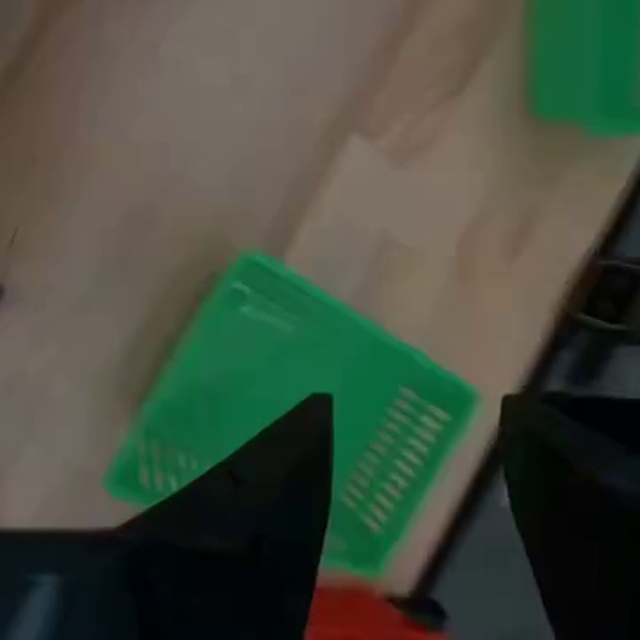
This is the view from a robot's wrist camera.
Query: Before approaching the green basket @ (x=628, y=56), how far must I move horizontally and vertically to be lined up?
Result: right: 156 mm and up: 94 mm
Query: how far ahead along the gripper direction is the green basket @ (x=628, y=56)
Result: 318 mm
